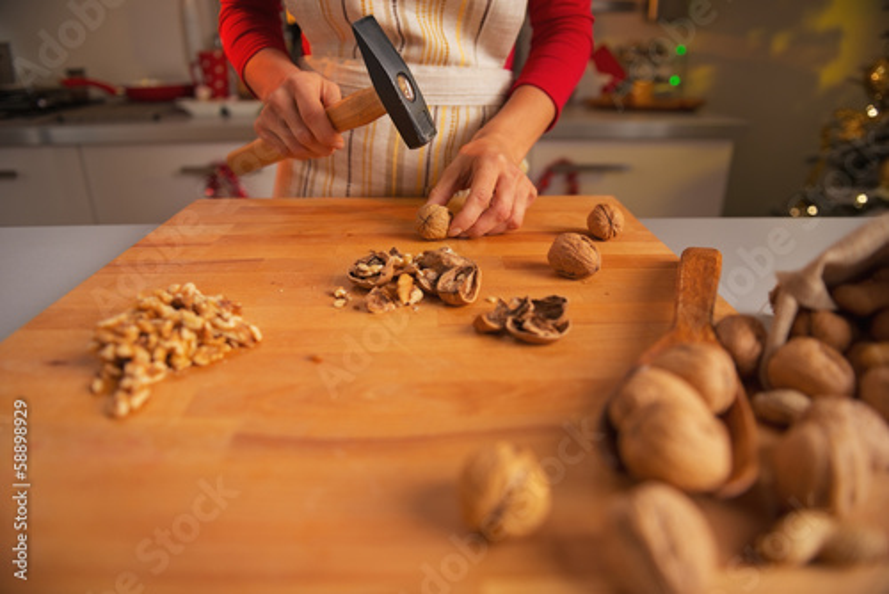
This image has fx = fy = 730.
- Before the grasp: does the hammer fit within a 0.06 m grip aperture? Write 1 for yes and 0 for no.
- 0
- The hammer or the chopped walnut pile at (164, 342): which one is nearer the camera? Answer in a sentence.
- Between the hammer and the chopped walnut pile at (164, 342), the lens is nearest to the chopped walnut pile.
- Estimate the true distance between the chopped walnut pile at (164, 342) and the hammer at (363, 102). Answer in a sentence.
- The vector from the chopped walnut pile at (164, 342) to the hammer at (363, 102) has a length of 0.308 m.
